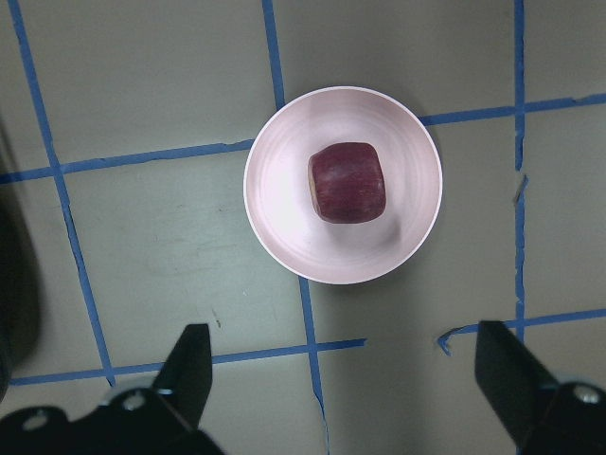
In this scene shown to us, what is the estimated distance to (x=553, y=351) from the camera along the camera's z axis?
0.51m

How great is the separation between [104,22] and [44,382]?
39.8 cm

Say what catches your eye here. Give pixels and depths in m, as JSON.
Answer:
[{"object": "plate", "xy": [276, 228], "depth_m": 0.454}]

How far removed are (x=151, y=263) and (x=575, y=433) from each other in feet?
1.47

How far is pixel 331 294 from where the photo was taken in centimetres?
48.6

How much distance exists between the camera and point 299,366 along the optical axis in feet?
1.66

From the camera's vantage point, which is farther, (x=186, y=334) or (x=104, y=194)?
(x=104, y=194)

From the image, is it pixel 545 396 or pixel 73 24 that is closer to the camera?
pixel 545 396

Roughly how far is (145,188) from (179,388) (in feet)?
1.24

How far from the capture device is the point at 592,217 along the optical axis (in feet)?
1.54

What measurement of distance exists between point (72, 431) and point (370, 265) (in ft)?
1.25

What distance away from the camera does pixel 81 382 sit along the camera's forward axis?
507 mm

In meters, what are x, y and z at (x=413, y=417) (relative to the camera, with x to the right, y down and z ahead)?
(0.122, 0.228, 0.526)

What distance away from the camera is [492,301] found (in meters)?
0.49

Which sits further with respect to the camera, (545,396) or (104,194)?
(104,194)

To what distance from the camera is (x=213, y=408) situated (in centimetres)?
51.9

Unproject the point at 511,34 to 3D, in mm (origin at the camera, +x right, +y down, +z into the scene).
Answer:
(193, -184, 425)

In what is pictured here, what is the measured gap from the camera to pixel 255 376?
509 millimetres
